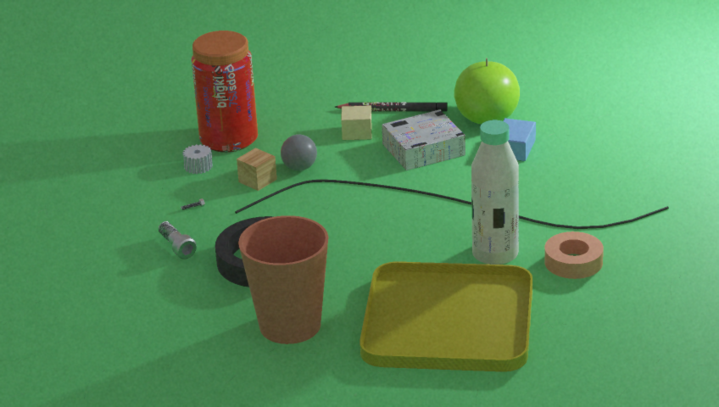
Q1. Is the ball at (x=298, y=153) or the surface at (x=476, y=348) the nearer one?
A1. surface at (x=476, y=348)

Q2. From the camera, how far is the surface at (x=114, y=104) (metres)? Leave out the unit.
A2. 2.30

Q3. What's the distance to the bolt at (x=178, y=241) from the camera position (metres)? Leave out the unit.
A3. 1.98

